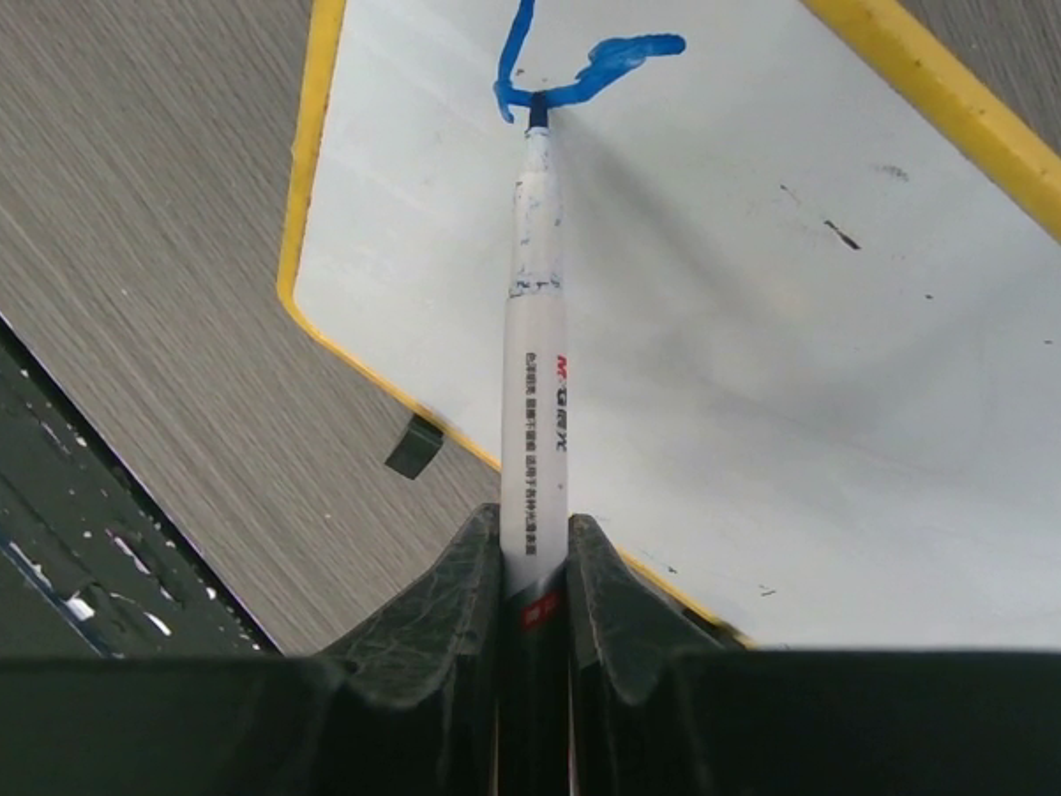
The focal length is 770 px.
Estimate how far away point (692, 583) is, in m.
0.282
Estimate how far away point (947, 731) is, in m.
0.032
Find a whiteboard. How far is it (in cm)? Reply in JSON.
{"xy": [904, 450], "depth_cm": 15.6}
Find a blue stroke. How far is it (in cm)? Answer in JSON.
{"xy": [618, 53], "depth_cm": 11.3}
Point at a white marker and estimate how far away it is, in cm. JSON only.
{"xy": [535, 489], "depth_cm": 11.5}
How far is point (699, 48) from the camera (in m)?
0.106
